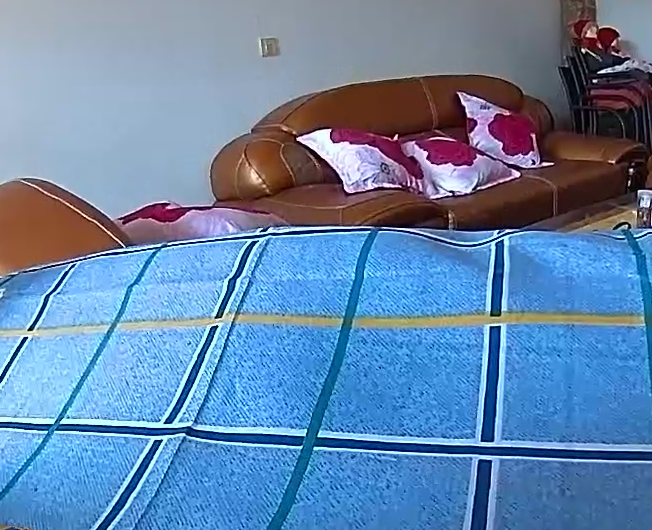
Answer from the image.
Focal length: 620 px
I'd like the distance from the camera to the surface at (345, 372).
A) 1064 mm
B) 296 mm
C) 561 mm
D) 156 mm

B

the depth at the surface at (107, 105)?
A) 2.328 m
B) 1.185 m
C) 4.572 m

A

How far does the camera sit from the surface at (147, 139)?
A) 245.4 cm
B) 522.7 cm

A

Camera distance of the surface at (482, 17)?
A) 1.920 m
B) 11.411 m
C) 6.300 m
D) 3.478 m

D

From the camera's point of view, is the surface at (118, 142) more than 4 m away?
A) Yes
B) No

B

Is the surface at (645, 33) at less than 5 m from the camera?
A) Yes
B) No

A

